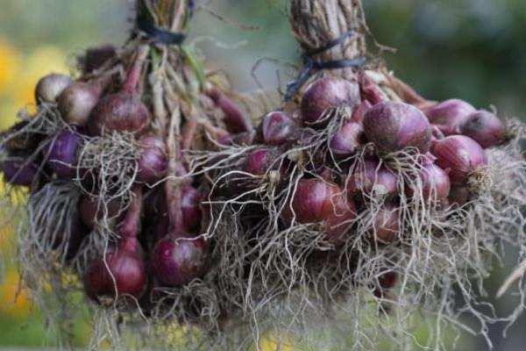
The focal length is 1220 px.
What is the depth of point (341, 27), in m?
0.921
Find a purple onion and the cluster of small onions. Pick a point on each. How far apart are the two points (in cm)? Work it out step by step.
Purple onion: pixel (397, 127), depth ≈ 81.2 cm
Cluster of small onions: pixel (372, 176), depth ≈ 82.1 cm
Gap in the image plane ≈ 3.6 cm
Depth gap = 82.1 − 81.2 = 0.9 cm
Straight-line distance = √(gap in the image plane² + depth gap²) = √(3.6² + 0.9²) = 3.7 cm
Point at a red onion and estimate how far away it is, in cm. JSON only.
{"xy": [120, 261], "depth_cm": 89.3}
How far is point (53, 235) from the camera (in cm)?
95.7
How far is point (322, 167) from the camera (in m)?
0.838
